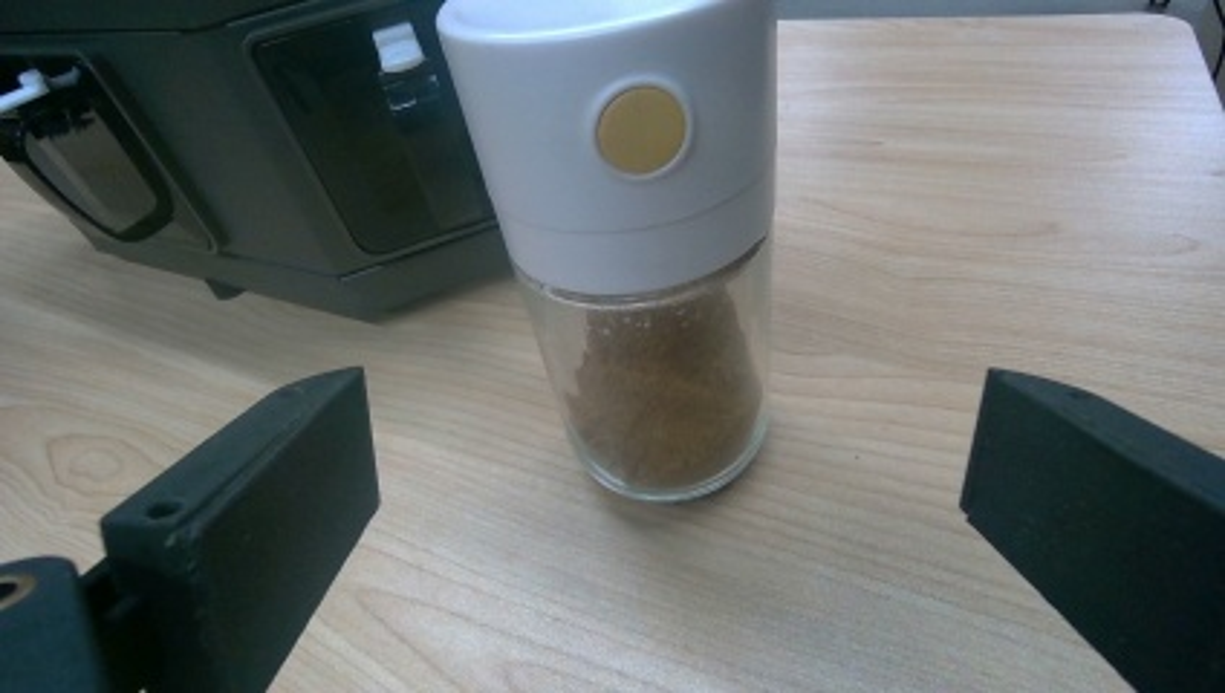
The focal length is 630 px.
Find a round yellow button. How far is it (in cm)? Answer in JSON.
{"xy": [645, 128], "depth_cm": 9.6}
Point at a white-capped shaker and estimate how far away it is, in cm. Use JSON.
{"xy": [651, 246], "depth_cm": 11.0}
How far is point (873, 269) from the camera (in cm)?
24.2
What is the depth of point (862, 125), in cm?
33.6
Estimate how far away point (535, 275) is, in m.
0.123
